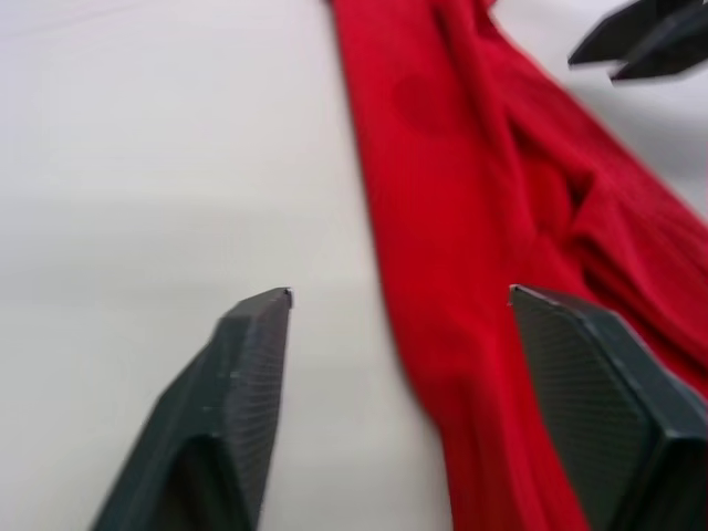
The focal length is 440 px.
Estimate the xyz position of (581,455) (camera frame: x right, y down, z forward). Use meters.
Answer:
(0.036, 0.030, 0.068)

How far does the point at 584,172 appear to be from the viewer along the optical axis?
178 mm

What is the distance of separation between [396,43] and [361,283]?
5.33 inches

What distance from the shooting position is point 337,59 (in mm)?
235

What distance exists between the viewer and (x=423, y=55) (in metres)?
0.215

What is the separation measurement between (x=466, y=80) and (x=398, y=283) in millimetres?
115

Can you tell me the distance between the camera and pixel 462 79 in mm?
209

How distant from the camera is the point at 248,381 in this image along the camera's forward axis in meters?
0.066

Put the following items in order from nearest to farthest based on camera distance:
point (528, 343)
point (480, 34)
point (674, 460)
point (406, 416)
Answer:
point (674, 460) < point (528, 343) < point (406, 416) < point (480, 34)

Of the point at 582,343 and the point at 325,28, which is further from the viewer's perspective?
the point at 325,28

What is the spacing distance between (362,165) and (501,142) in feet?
0.201

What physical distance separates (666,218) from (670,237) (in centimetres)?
1.1

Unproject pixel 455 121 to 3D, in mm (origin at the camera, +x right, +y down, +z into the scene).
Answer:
(45, -65, 197)

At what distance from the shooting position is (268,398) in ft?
0.238

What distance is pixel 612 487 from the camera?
0.062 metres

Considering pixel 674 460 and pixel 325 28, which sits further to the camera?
pixel 325 28

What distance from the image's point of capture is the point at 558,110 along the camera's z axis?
0.218 meters

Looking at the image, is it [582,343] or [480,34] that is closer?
[582,343]

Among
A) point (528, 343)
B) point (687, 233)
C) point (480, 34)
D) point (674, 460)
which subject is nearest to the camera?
point (674, 460)

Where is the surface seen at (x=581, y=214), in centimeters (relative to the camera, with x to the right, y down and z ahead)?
(8.7, -2.0, 16.7)

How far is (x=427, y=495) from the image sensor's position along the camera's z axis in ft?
0.375

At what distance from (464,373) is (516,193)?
8.6cm

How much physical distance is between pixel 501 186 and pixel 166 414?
0.153m
